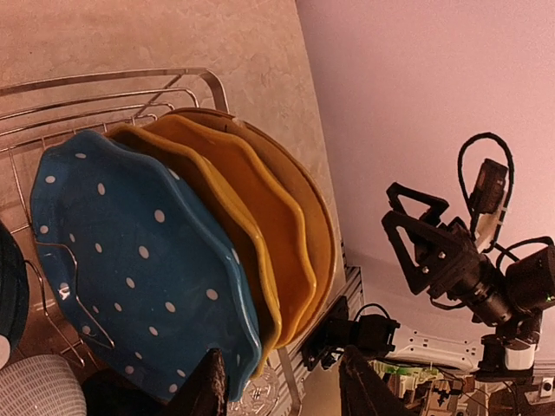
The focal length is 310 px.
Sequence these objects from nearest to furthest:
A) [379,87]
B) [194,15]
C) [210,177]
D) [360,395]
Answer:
[360,395], [210,177], [194,15], [379,87]

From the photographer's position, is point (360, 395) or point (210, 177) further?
point (210, 177)

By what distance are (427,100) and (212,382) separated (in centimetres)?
64.2

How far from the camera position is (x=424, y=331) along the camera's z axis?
0.722 metres

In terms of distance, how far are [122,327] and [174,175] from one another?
0.140m

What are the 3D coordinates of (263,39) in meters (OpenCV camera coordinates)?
(-0.026, -0.287, 0.466)

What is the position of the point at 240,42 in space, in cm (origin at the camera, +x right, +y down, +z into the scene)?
(-5.8, -25.6, 42.1)

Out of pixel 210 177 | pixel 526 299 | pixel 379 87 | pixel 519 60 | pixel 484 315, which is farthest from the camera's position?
pixel 379 87

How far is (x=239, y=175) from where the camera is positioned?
6.99 inches

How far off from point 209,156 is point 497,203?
26.7 cm

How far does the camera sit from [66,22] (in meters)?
0.210

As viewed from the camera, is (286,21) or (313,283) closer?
(313,283)

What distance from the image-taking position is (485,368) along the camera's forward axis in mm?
423

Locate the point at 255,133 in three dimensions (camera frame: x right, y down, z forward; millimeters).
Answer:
(-14, -46, 182)

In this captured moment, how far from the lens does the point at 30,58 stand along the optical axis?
188 millimetres

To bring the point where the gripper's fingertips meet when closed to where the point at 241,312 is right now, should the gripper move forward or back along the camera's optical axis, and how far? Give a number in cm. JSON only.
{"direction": "forward", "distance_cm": 4.3}

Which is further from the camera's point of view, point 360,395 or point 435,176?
point 435,176

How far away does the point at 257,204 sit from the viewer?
6.97 inches

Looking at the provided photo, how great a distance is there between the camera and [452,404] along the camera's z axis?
0.714 meters

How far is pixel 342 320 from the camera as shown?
611mm

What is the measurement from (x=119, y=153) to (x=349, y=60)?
61.3 centimetres

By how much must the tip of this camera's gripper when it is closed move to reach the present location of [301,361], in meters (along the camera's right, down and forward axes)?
(0.043, 0.244, 0.445)

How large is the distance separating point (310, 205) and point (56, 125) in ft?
0.768

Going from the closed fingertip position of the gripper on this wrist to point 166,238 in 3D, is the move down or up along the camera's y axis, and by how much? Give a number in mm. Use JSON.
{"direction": "up", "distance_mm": 35}

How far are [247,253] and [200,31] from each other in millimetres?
347

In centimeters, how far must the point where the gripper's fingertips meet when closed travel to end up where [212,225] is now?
7.0

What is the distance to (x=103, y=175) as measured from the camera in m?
0.155
